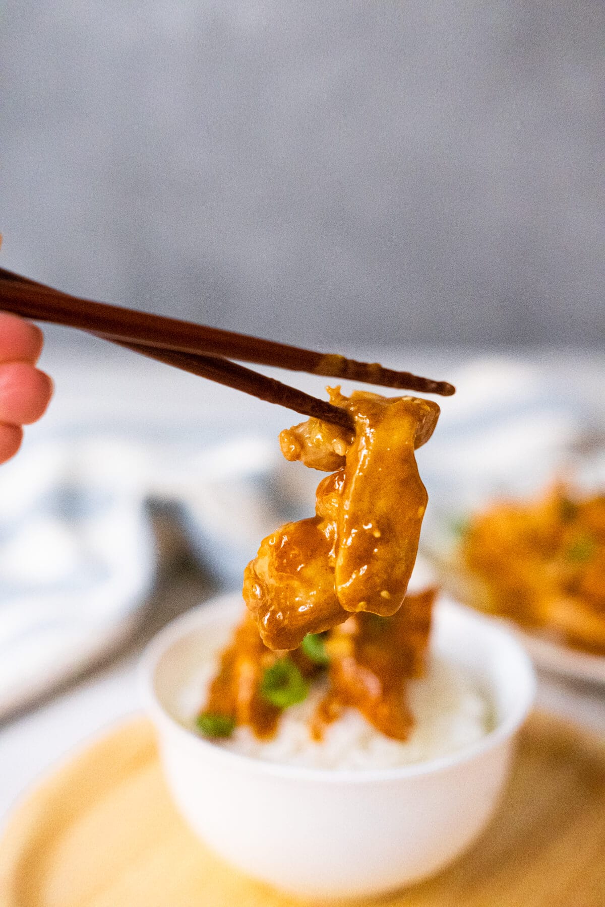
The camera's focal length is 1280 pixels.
The physical width of the white ceramic bowl at column 337, row 802 comes out to 10.1 cm.
Measured along its longest side, the sauce-coated chicken piece at column 347, row 521 is about 6.7 cm.
Of the wooden chopstick at column 246, row 383 and the white ceramic bowl at column 337, row 802, the one with the larger depth is the white ceramic bowl.
